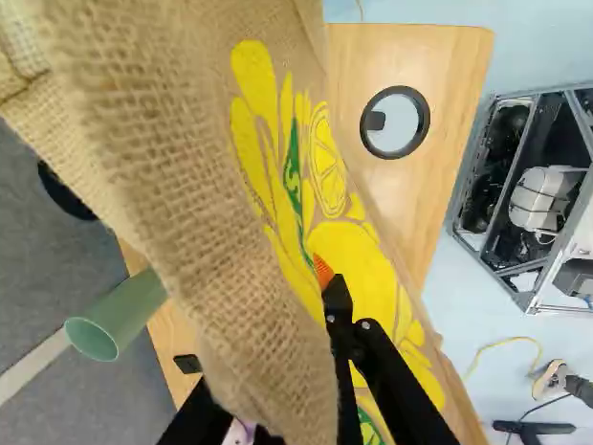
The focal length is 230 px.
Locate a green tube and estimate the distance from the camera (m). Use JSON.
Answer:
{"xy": [116, 316], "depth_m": 0.337}

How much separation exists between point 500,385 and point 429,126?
1880mm

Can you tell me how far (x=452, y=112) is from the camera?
0.30m

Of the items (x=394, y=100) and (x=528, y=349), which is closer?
(x=394, y=100)

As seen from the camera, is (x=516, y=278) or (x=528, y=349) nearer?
(x=516, y=278)

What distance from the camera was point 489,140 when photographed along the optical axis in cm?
81.7

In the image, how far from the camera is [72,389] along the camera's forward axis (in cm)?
41.6

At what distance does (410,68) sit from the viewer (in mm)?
290

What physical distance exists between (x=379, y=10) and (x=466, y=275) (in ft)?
3.99

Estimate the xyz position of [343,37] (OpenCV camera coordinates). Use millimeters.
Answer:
(60, -235, 292)

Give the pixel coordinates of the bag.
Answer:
(197, 192)

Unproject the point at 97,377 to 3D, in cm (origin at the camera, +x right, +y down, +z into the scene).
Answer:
(-41.3, 32.1, 46.8)

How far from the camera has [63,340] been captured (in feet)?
1.32

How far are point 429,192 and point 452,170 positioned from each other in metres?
0.04

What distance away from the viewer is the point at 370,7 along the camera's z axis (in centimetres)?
82.5

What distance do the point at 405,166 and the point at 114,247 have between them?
0.58 m

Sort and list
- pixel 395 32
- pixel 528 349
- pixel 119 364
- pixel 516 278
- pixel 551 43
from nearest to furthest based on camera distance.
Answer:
1. pixel 395 32
2. pixel 119 364
3. pixel 516 278
4. pixel 551 43
5. pixel 528 349

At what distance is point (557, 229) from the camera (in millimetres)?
559

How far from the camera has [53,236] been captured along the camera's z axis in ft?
1.28
